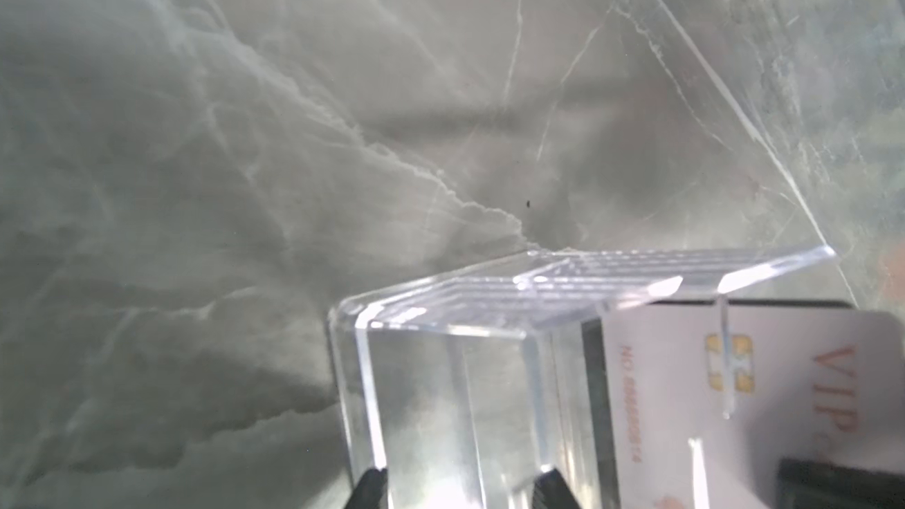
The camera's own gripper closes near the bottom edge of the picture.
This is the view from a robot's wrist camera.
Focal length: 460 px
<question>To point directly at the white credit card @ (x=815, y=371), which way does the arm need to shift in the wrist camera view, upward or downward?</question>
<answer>up</answer>
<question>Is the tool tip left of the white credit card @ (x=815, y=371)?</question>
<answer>yes</answer>
